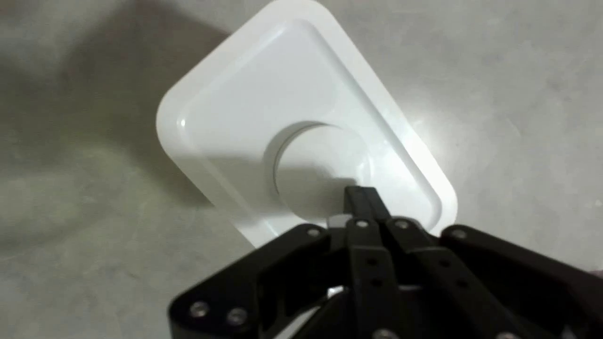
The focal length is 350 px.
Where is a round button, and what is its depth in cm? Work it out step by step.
Position in the image: (323, 160)
Endpoints: (285, 204), (357, 134)
Size in pixels = sqrt((357 - 285)**2 + (204 - 134)**2) = 100 px
True size ~ 5.0 cm
Distance = focal length * true size / size in pixels = 350 * 5.0 / 100 = 17.5 cm
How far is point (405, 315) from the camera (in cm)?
7.7
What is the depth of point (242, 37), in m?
0.16
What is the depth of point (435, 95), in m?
0.35
